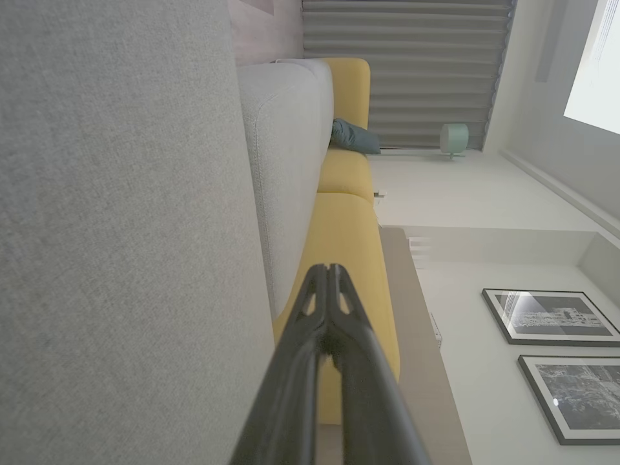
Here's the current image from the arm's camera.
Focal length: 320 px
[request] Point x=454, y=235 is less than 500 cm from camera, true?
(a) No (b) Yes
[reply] (b)
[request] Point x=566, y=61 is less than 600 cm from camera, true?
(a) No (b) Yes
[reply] (b)
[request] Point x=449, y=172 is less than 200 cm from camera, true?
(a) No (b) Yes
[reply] (a)
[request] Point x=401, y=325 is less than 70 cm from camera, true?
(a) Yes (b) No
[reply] (b)
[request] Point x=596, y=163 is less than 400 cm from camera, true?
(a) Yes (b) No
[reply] (a)
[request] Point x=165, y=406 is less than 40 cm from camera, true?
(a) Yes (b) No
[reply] (a)
